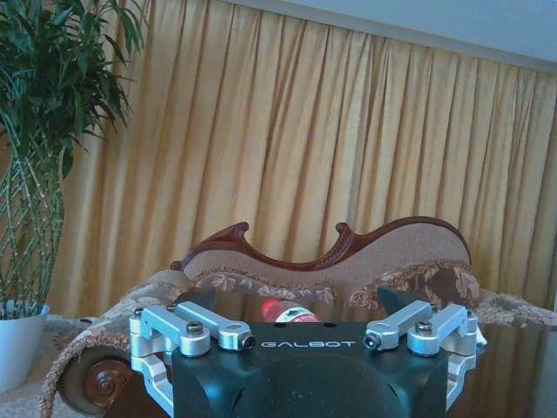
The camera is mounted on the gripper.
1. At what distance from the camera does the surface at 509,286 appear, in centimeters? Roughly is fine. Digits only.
267
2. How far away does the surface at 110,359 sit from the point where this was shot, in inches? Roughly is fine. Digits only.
36
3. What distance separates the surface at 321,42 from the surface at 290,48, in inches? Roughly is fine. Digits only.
9
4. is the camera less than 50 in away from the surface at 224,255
no
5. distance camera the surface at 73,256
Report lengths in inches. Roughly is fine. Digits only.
87
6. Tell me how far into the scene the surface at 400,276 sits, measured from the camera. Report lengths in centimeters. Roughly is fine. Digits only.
172
